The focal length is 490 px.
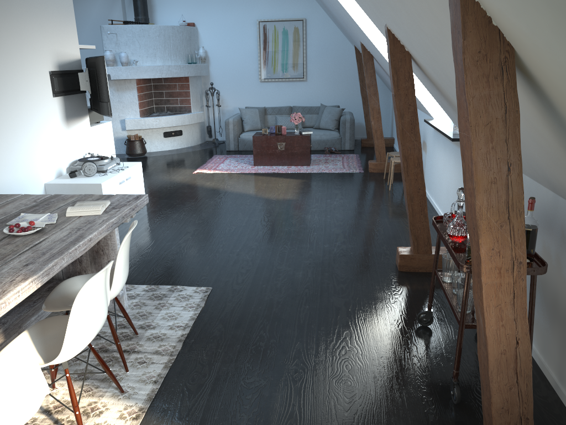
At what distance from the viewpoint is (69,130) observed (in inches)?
214

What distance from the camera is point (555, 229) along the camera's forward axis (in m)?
2.53

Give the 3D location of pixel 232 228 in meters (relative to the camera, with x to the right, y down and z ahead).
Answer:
(-0.52, 0.17, 5.03)

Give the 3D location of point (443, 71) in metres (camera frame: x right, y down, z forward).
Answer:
(0.92, -0.81, 2.82)

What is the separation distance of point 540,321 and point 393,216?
2650mm

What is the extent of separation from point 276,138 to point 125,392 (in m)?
5.69

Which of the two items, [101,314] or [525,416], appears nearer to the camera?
[525,416]

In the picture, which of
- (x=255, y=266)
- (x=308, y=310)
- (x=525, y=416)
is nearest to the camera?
(x=525, y=416)

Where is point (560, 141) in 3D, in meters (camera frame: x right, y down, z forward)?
(0.99, -0.25, 1.75)

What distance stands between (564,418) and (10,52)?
497cm

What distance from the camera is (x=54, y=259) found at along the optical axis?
89.7 inches

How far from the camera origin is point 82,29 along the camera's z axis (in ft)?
32.9

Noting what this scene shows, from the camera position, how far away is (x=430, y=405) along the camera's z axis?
2.42m

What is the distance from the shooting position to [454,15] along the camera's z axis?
151cm

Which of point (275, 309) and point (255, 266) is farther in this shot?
point (255, 266)

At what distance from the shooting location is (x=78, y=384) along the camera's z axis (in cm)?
264

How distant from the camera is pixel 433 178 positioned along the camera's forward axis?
18.5 feet

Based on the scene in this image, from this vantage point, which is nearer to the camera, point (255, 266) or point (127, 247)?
point (127, 247)

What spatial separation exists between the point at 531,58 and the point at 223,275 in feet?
9.72

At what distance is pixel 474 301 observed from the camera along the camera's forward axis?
72.5 inches

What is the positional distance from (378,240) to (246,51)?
263 inches

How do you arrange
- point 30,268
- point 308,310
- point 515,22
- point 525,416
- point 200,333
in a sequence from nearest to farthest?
point 515,22 < point 525,416 < point 30,268 < point 200,333 < point 308,310

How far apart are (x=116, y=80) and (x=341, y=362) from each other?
786 centimetres
